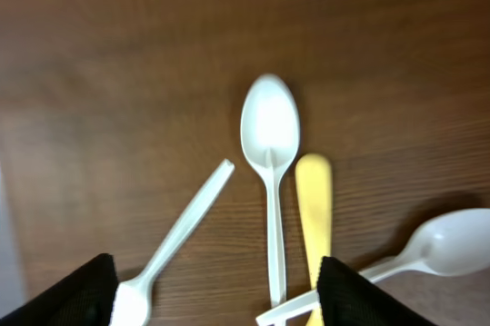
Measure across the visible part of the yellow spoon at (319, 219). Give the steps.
Physical span ≈ 2.0 cm
Edge pixels: (301, 221), (331, 219)
Span in pixels = √((331 − 301)² + (221 − 219)²) = 30 px
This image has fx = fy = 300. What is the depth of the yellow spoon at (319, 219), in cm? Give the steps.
Distance = focal length × physical span ÷ span in pixels = 300 × 2.0 ÷ 30 = 20.0 cm
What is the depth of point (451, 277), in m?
0.19
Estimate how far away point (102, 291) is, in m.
0.08
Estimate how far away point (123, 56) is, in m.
0.21
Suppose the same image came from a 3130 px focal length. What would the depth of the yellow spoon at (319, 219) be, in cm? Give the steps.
Distance = focal length × physical span ÷ span in pixels = 3130 × 2.0 ÷ 30 = 208.7 cm
